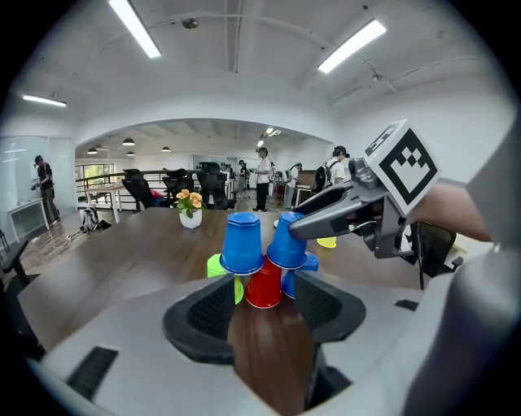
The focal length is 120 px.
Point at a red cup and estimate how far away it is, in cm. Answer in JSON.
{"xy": [263, 288], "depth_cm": 18.1}
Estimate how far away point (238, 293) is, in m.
0.19
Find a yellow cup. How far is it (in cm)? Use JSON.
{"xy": [330, 243], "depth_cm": 40.3}
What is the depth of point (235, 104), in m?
2.04
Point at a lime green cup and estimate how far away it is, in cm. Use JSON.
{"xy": [214, 269], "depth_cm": 16.9}
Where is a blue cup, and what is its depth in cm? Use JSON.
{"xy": [241, 257], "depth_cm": 16.2}
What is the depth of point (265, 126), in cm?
242.3
